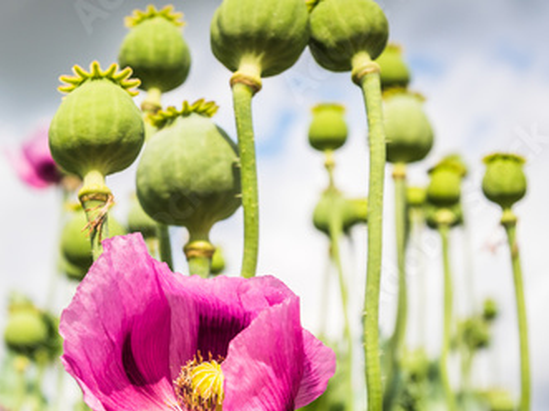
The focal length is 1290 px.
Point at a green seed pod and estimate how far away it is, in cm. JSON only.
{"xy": [189, 171], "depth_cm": 53.9}
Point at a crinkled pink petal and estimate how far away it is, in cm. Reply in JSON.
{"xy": [264, 378], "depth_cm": 43.9}
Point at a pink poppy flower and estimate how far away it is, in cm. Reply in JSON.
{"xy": [193, 365], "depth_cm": 47.8}
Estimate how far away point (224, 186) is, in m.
0.546
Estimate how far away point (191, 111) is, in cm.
56.3
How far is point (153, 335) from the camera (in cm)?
47.3
